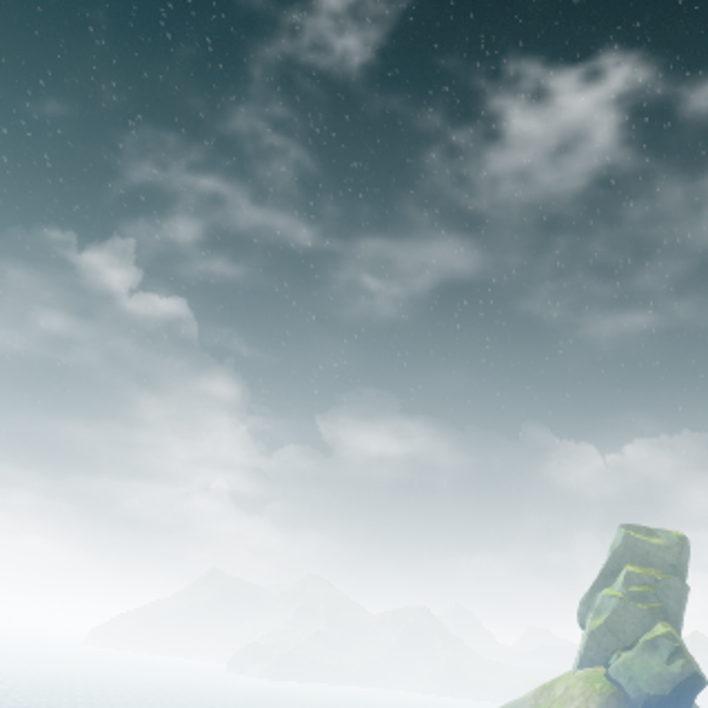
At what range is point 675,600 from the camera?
65.4m

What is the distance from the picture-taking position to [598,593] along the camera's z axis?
227 feet

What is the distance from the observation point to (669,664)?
59609 millimetres

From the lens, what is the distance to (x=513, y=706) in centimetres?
6609

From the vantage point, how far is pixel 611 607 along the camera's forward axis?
66.3 metres

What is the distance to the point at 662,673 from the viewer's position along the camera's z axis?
194ft

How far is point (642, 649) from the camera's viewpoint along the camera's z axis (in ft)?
202

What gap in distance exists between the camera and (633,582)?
67.0m

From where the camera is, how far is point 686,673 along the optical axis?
58642mm
